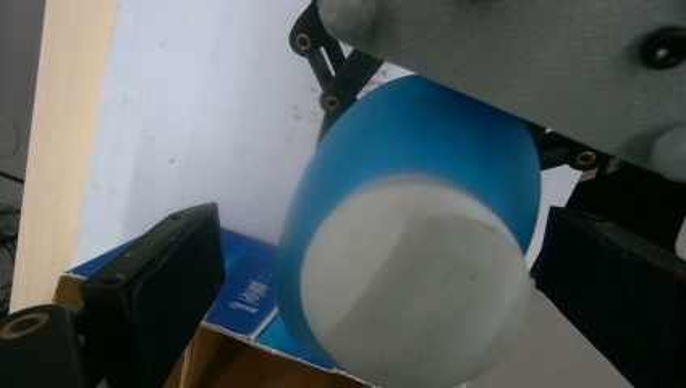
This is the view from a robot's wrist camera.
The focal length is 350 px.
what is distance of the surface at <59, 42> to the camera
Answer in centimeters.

Close to 38.6 cm.

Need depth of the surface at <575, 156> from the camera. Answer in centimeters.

The surface at <575, 156> sits about 9.3 cm away.

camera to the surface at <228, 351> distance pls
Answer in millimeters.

Approximately 371 mm.

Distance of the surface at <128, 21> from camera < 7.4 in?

No.

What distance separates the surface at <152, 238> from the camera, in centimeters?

It's about 9.1 cm away.

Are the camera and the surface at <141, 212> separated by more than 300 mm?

Yes.

